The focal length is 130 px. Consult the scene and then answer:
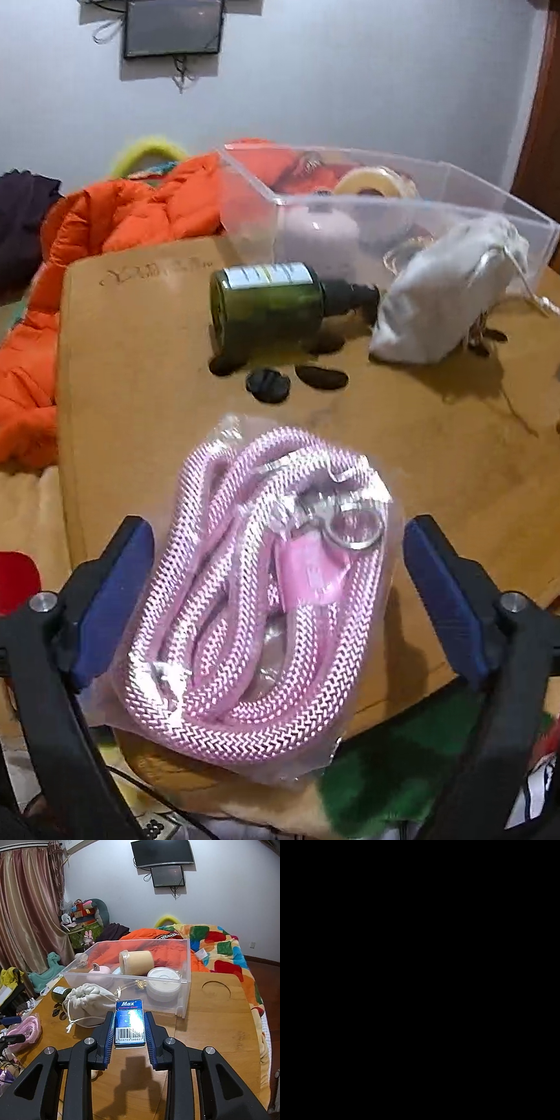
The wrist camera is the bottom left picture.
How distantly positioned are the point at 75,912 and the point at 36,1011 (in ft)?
5.94

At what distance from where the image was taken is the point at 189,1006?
0.23m

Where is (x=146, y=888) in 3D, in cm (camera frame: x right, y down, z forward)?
(11.2, -123.2, 148.2)

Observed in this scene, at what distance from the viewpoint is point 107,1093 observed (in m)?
0.12

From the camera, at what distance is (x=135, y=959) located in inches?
10.92

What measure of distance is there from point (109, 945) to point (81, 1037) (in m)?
0.26

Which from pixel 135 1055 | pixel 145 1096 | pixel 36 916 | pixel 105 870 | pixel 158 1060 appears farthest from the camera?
pixel 105 870

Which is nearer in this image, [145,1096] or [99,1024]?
[145,1096]

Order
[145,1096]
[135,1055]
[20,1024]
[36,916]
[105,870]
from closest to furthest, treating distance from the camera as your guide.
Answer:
[145,1096] → [135,1055] → [20,1024] → [36,916] → [105,870]

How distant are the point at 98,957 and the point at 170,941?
209 mm

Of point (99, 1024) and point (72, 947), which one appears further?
point (72, 947)

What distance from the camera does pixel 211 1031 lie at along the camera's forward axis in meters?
0.18

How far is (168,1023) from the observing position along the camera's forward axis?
21.1cm

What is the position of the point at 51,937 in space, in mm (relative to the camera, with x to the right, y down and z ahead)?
(-1291, -641, 1589)

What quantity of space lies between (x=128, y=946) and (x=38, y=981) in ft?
5.59

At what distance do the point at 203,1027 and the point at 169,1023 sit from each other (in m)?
0.06

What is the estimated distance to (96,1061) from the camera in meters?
0.06

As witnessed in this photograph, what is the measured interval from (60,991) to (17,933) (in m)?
1.75

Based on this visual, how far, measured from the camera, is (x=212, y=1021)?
19.9cm

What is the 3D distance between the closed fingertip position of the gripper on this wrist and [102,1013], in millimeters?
79

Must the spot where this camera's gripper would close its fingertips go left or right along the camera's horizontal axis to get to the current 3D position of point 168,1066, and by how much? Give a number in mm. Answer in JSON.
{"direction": "right", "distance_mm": 29}

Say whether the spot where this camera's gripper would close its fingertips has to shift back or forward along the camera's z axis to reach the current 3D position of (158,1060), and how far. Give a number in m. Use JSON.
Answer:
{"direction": "back", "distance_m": 0.061}

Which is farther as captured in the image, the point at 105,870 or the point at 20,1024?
the point at 105,870

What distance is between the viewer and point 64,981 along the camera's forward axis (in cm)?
36.6

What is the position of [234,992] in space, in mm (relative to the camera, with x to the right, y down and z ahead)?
(209, 26, 240)

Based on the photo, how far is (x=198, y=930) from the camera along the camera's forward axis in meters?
0.87

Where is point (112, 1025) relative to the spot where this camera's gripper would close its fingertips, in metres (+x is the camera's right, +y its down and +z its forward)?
(-0.010, -0.004, -0.030)
